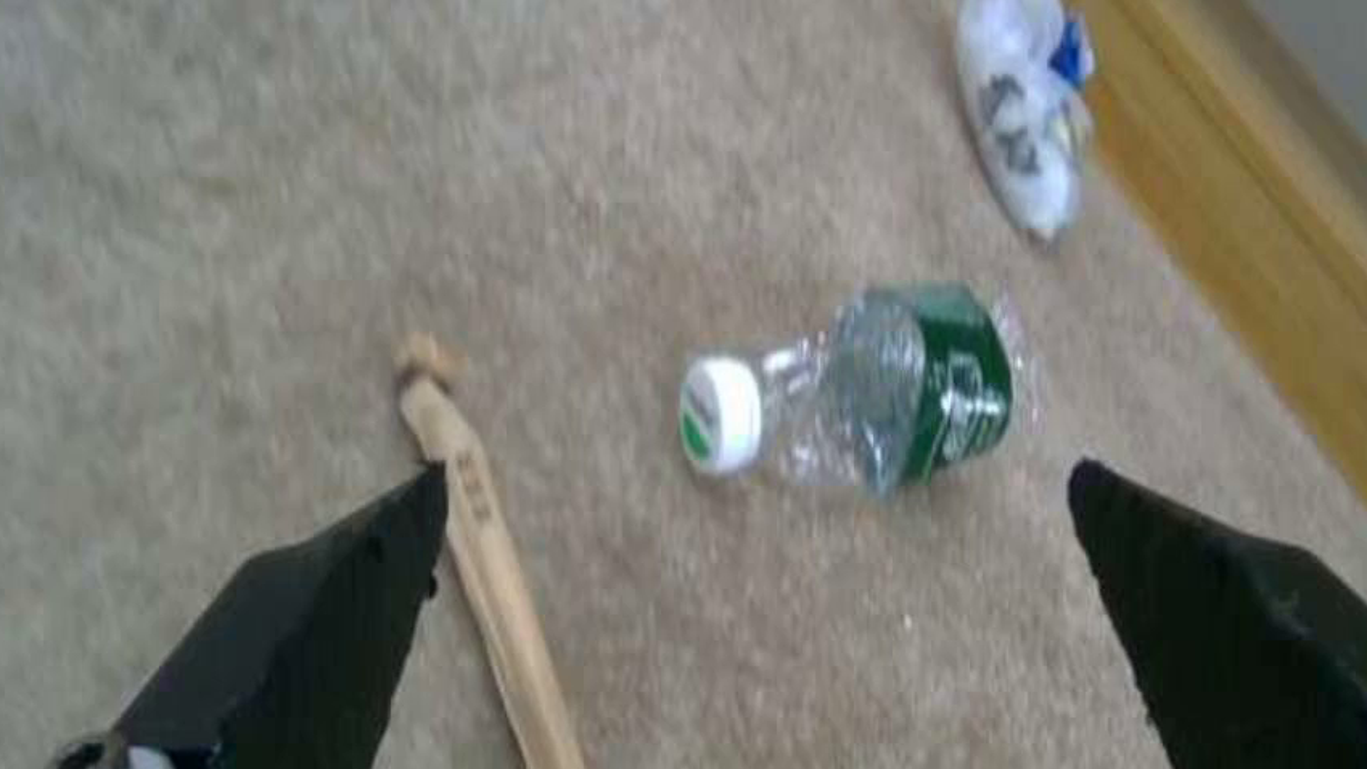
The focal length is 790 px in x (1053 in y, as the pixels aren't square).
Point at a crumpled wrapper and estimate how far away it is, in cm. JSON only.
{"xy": [1026, 87], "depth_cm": 50.1}
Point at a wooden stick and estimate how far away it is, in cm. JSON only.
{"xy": [531, 692], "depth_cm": 23.9}
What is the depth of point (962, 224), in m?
0.480
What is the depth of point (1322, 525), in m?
0.596
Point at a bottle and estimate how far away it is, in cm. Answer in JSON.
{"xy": [861, 393], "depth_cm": 32.6}
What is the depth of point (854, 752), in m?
0.302
